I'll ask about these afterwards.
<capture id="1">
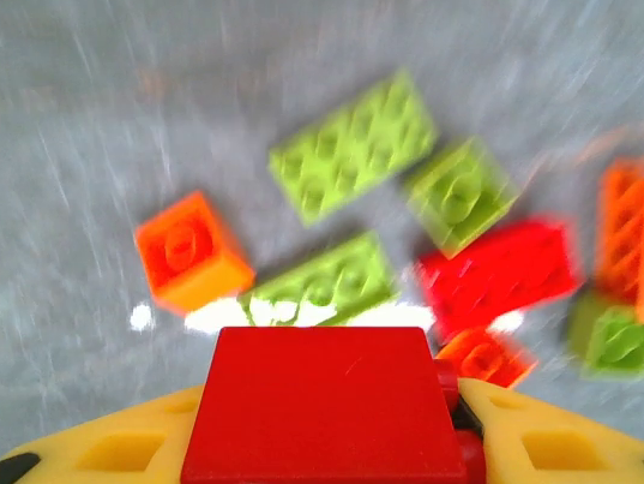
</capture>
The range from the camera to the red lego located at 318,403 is 0.072 m.
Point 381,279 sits 0.205 m from the camera.
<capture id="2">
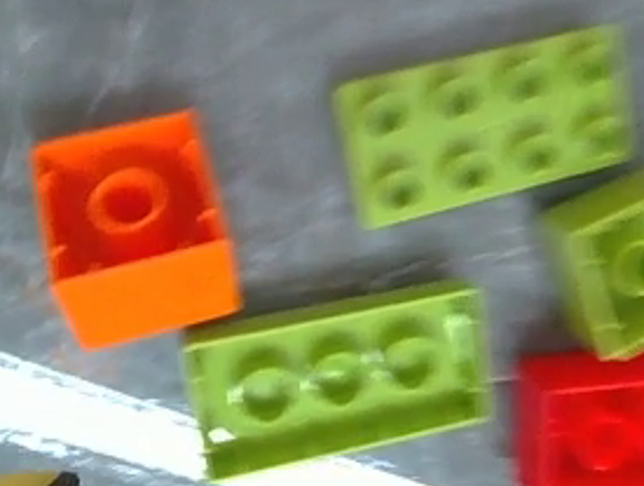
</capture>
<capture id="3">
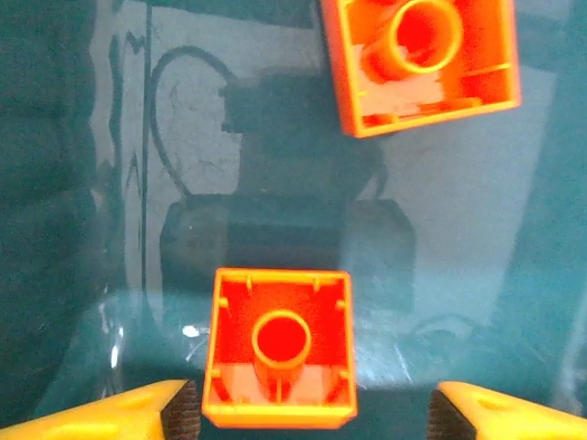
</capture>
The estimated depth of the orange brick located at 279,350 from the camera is 0.104 m.
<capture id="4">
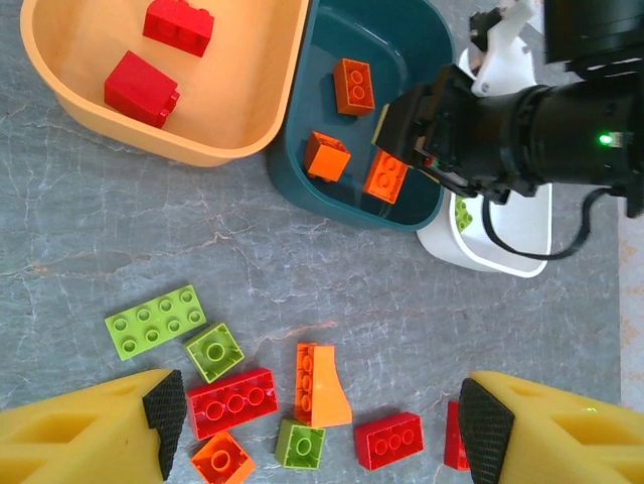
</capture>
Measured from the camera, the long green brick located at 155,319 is 0.284 m away.
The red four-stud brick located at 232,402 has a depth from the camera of 0.297 m.
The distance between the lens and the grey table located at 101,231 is 0.283 m.
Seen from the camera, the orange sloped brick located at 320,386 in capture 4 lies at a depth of 0.317 m.
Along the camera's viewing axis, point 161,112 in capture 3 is 0.104 m out.
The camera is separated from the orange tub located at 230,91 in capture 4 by 0.343 m.
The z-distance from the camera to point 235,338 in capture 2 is 0.190 m.
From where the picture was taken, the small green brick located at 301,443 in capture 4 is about 0.321 m away.
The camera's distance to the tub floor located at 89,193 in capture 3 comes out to 0.100 m.
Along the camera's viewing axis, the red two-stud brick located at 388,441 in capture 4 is 0.354 m out.
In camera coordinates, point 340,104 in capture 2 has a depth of 0.189 m.
